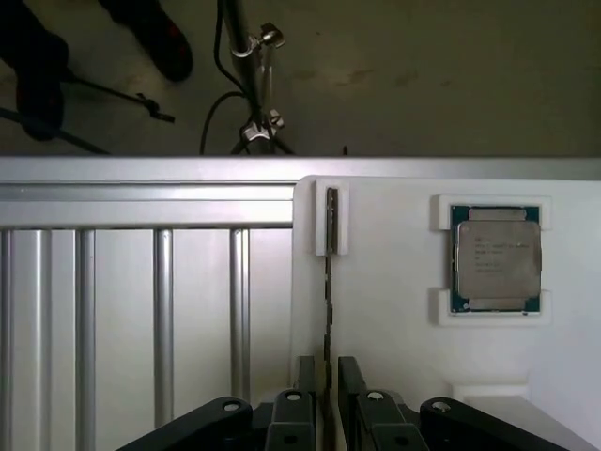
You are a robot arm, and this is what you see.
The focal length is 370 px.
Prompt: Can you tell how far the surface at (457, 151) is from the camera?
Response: 1.077 metres

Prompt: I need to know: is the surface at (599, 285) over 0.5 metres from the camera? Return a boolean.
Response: False

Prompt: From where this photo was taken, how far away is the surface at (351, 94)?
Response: 1.076 metres

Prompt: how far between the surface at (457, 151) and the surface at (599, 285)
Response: 0.971 metres

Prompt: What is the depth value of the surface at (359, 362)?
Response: 0.185 metres

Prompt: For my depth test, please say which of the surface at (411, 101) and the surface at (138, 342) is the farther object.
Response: The surface at (411, 101)

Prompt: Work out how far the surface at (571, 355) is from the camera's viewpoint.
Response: 0.190 metres

